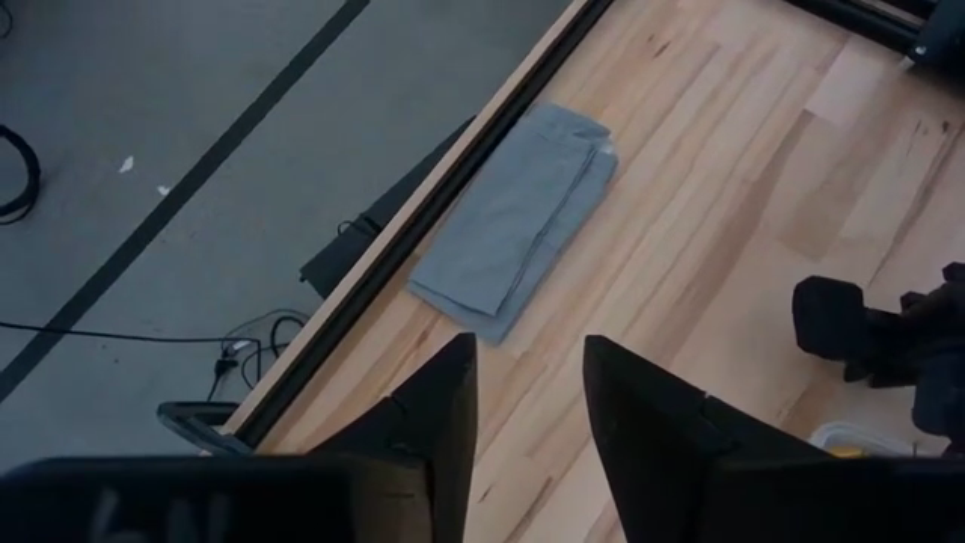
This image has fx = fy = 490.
How wide should I open the fingers to get around the grey cloth seen at <531, 198>?
Roughly 4.7 inches
Okay, and how long is the grey cloth seen at <531, 198>?
Roughly 9.9 inches
